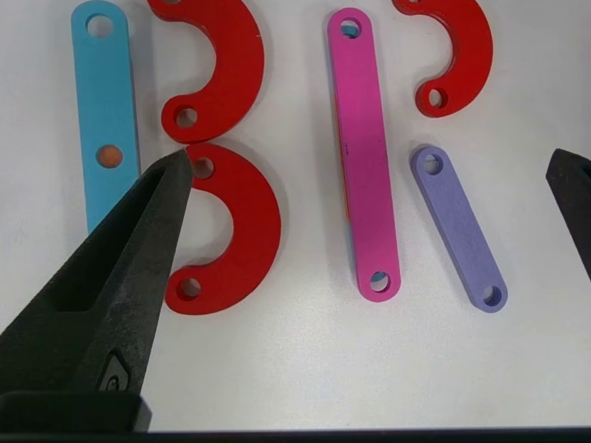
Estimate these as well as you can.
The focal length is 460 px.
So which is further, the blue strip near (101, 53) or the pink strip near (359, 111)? The pink strip is more distant.
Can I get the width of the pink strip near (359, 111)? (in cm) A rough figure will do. It's about 2 cm across.
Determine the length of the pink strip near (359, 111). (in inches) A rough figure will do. 5 in or so.
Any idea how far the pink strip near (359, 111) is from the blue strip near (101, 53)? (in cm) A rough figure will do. They're about 11 cm apart.
